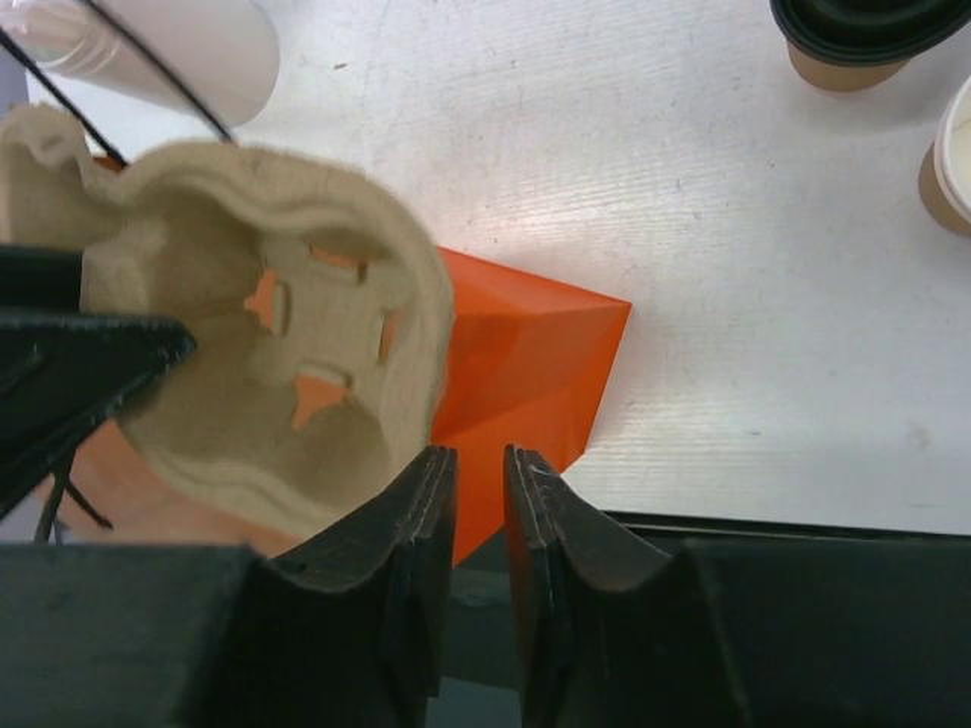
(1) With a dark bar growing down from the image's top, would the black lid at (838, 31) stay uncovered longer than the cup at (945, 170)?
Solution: No
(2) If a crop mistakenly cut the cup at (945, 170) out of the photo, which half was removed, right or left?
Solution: Right
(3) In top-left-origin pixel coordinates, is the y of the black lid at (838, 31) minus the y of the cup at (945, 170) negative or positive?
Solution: Negative
